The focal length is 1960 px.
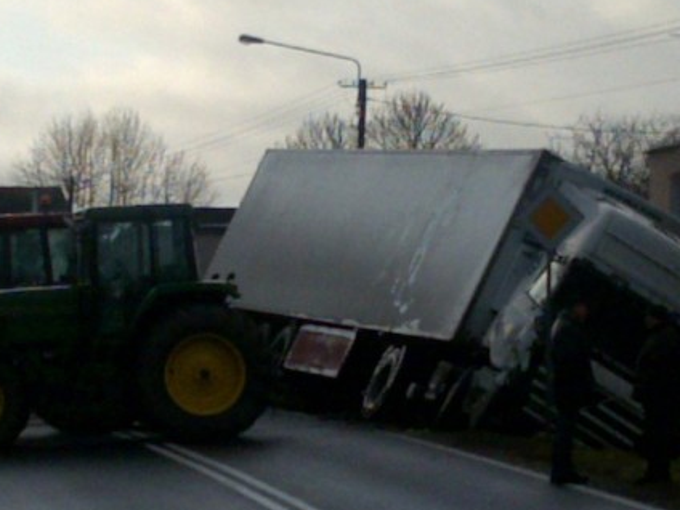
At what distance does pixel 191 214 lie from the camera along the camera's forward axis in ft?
75.4

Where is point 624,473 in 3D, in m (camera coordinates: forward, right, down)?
(19.82, 2.89, 2.22)

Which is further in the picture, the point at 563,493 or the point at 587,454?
the point at 587,454

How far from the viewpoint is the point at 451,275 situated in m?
25.7

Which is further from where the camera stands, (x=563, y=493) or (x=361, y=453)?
(x=361, y=453)

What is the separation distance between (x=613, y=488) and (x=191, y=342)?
5.90 meters

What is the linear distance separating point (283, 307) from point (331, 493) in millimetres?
13581

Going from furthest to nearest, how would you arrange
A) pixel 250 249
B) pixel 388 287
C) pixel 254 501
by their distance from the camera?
pixel 250 249
pixel 388 287
pixel 254 501

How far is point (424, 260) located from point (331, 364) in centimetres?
245

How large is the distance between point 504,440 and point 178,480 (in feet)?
20.2

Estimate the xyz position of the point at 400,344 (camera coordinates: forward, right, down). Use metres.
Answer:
(26.97, 0.83, 1.23)

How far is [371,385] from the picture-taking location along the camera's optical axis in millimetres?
27445

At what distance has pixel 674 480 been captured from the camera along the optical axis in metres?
19.1

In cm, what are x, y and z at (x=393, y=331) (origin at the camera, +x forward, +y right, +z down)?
(2682, 74, 105)

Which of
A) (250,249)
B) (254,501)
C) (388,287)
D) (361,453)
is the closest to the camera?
(254,501)

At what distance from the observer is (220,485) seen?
59.5ft

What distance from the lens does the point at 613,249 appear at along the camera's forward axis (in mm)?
23760

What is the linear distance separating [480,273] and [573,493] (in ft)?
24.8

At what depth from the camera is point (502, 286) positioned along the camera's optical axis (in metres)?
25.1

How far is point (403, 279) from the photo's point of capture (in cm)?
2707

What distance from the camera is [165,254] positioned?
22.7m

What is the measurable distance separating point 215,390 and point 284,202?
1018 centimetres

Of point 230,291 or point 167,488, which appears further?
point 230,291
